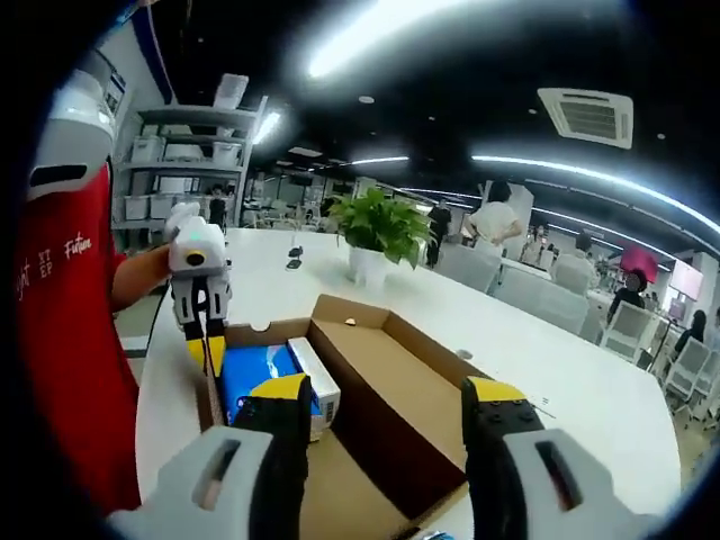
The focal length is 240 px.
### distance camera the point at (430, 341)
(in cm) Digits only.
36

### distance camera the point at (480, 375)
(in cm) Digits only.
28

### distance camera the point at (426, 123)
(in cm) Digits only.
298

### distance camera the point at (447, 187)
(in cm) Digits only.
466

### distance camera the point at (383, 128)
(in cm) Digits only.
354

